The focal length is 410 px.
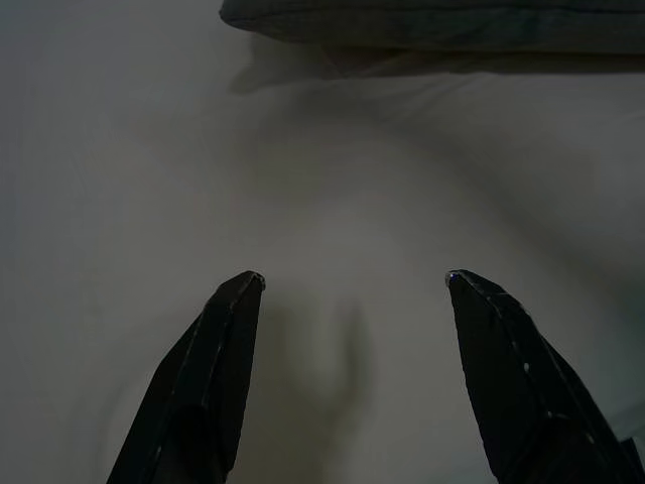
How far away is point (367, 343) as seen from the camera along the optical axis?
24.5cm

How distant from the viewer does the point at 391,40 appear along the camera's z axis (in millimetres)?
272

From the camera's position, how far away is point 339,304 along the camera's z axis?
25.5 cm

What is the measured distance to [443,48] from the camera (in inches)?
11.18

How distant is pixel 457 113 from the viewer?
302 mm

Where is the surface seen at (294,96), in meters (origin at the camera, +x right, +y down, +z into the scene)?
(-0.025, -0.114, 0.320)

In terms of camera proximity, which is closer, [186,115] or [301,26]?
[301,26]

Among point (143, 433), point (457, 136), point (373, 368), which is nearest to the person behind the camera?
point (143, 433)

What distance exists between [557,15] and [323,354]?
24.6 centimetres

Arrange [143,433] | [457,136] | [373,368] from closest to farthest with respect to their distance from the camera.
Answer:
1. [143,433]
2. [373,368]
3. [457,136]

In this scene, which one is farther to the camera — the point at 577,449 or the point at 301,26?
the point at 301,26

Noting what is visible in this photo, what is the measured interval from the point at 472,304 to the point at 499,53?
291mm

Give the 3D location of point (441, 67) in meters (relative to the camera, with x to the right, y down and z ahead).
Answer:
(0.090, -0.136, 0.319)

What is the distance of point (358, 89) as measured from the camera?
1.038ft

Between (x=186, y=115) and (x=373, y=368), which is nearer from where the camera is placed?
(x=373, y=368)

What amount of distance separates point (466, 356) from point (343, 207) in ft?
0.627

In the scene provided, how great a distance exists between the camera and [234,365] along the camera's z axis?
3.23 inches

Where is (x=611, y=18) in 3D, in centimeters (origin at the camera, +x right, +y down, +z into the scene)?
(17.0, -13.4, 24.6)

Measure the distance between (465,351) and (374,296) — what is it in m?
0.156

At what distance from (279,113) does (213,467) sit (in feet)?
0.917

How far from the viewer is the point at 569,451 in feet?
0.209

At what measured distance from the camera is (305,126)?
0.308m

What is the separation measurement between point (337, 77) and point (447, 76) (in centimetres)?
8.5
